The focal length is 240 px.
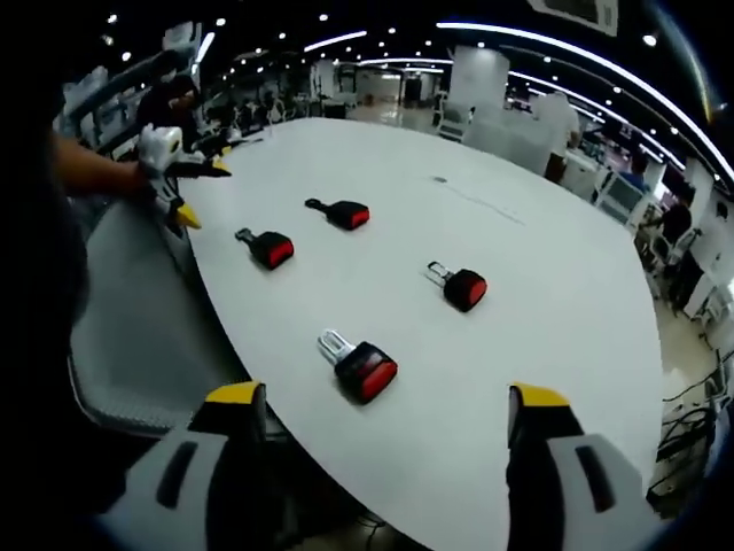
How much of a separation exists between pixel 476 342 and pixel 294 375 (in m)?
0.21

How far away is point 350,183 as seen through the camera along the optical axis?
569mm

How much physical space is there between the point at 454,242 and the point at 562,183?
3.19 metres

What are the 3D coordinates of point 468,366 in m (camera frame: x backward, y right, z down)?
(-0.243, 0.104, 0.094)

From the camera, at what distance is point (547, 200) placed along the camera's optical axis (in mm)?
612

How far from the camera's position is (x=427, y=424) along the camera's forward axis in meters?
0.20

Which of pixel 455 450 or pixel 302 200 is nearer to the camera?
pixel 455 450

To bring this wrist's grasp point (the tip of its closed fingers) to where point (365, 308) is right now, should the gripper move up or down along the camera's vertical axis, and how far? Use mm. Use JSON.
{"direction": "up", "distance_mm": 29}

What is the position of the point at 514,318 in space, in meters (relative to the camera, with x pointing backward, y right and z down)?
(-0.289, 0.190, 0.050)

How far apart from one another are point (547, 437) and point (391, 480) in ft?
0.55

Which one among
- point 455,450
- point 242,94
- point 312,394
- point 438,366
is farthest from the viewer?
point 242,94

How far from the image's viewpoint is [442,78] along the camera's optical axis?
3.68 metres

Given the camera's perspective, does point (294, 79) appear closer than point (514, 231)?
No

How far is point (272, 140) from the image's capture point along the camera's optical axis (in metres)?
1.02

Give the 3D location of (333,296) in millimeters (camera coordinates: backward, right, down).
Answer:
(-311, -53, 19)

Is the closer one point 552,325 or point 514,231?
point 552,325

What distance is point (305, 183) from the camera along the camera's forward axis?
1.885ft

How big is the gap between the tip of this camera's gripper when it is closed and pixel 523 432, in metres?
0.08

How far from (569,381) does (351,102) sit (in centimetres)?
632.4

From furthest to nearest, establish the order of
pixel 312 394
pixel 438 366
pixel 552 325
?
pixel 552 325
pixel 438 366
pixel 312 394

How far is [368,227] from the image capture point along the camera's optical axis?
0.42 meters

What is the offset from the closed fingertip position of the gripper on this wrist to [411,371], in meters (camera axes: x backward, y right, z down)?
(-0.115, 0.034, 0.032)

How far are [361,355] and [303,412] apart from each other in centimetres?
8.3

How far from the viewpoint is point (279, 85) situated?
12.743 ft

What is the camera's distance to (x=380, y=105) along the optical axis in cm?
463.3

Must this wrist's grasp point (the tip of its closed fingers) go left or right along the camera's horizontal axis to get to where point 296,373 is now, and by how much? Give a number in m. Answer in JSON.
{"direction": "left", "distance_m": 0.086}

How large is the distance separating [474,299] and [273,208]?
433 mm
